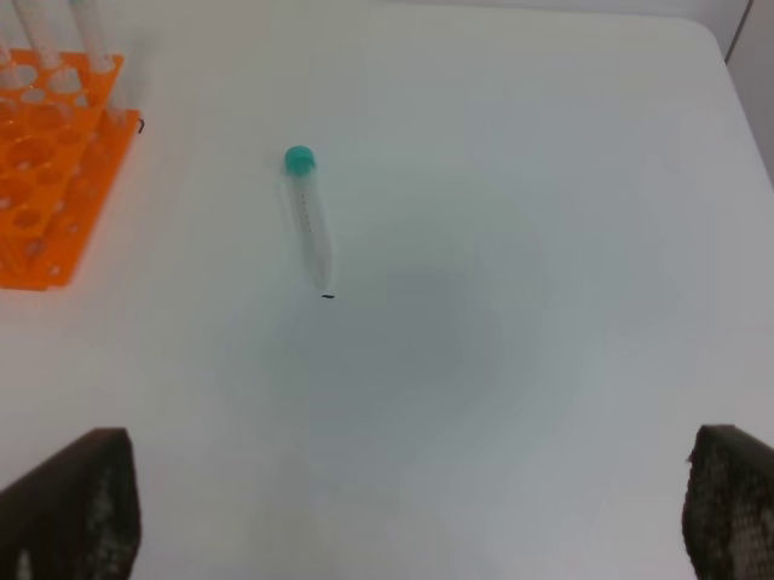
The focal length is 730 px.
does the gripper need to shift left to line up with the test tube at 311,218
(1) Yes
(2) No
(1) Yes
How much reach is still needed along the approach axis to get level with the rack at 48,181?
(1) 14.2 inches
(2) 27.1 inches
(1) 14.2 inches
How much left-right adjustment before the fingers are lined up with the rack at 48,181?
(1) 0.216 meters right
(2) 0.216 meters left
(2) 0.216 meters left
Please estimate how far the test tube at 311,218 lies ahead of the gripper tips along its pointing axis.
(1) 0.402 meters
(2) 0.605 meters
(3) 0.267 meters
(1) 0.402 meters
